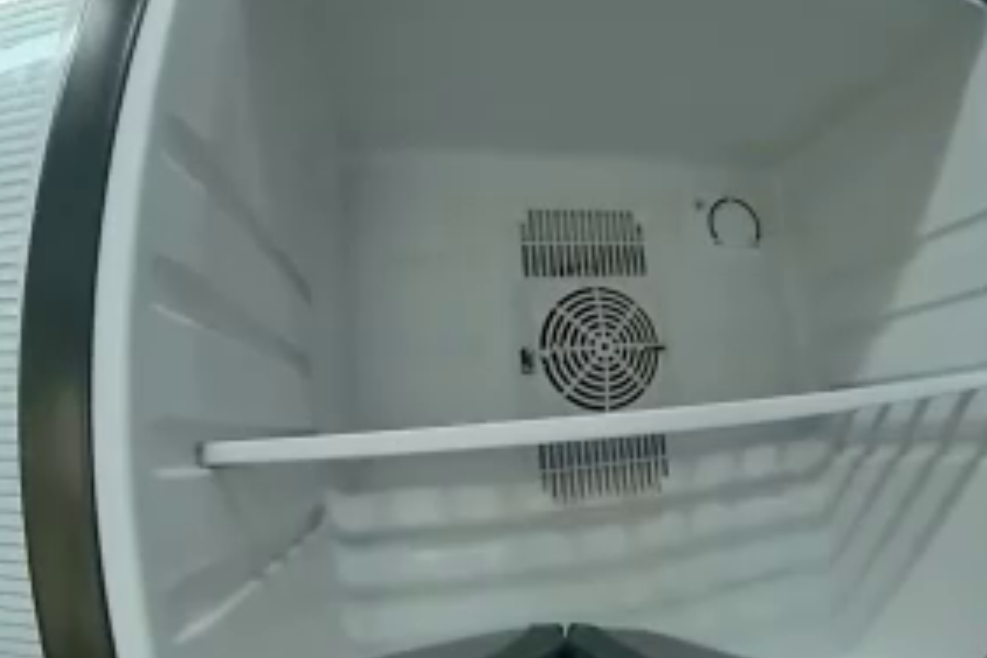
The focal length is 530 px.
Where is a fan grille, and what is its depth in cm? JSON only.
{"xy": [600, 341], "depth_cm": 33.8}
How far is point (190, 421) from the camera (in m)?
0.13
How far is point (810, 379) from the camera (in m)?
0.38
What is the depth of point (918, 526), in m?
0.29
